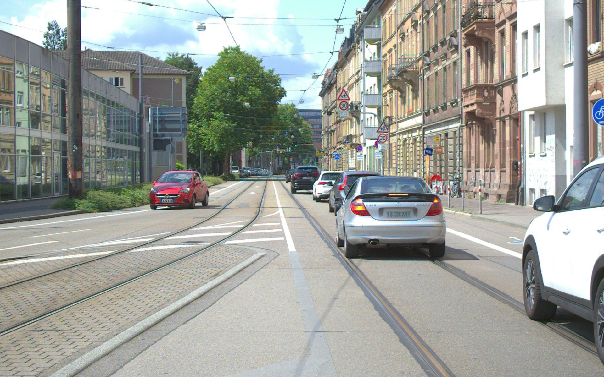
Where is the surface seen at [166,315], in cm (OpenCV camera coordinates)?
(-137, 134, 1109)

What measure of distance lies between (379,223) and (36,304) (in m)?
6.80

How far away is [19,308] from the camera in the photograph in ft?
38.7

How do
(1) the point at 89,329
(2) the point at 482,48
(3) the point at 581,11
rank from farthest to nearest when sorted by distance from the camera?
1. (2) the point at 482,48
2. (3) the point at 581,11
3. (1) the point at 89,329

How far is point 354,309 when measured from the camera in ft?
39.0

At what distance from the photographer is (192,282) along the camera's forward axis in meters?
14.6

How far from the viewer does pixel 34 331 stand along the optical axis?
33.6ft

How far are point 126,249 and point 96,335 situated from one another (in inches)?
401

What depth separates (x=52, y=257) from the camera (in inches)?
752

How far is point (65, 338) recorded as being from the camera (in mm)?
9752

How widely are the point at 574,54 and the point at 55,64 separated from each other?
85.1 feet

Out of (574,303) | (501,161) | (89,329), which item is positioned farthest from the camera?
(501,161)

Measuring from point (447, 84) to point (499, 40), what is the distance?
14962 mm

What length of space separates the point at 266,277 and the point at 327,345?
580 centimetres

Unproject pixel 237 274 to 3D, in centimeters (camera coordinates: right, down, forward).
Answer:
(-87, 126, 1520)

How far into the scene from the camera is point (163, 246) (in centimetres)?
2087

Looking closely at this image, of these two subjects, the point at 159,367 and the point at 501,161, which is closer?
the point at 159,367

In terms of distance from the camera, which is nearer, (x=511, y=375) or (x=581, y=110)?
(x=511, y=375)

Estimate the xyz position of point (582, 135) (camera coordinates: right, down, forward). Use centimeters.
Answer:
(880, -152, 3360)

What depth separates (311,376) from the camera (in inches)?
321

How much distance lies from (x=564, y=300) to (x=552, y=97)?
25907 mm

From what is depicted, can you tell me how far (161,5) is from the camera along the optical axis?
28.9 m

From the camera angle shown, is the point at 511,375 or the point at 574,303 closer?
the point at 511,375
